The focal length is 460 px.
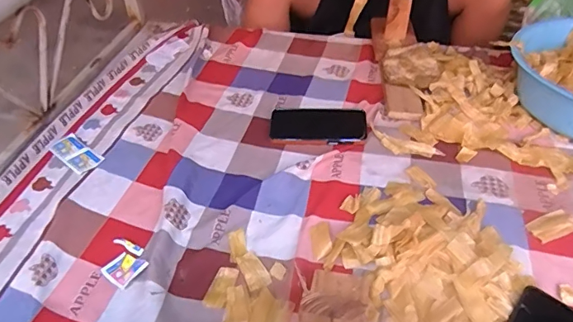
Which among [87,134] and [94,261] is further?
[87,134]

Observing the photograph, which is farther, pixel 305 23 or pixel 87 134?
pixel 305 23

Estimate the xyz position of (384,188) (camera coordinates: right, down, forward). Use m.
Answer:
(0.145, 0.041, 0.680)

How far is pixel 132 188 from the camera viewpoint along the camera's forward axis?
69.3 cm

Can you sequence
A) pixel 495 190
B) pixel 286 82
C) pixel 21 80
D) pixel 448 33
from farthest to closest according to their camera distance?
1. pixel 21 80
2. pixel 448 33
3. pixel 286 82
4. pixel 495 190

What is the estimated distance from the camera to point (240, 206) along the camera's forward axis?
654mm

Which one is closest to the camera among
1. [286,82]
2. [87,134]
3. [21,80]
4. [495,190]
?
[495,190]

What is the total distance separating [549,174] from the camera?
0.688m

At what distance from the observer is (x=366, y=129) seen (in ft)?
2.508

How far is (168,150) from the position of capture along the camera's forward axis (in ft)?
2.433

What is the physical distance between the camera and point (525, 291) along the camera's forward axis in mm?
533

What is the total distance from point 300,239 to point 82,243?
0.296m

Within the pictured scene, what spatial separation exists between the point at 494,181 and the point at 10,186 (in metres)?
0.719

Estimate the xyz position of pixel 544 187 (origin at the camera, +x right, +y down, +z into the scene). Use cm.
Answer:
(37.7, 3.9, 67.0)

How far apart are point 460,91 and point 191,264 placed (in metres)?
0.542

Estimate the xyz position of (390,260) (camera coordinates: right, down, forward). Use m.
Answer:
(0.129, 0.124, 0.571)

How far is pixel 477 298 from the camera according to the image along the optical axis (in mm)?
529

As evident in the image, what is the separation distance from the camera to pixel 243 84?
34.91 inches

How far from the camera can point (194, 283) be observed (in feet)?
1.882

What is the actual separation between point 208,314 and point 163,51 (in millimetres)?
604

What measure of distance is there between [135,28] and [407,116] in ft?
2.090

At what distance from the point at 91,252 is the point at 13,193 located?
0.567 feet

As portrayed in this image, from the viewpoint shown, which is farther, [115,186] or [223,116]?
[223,116]
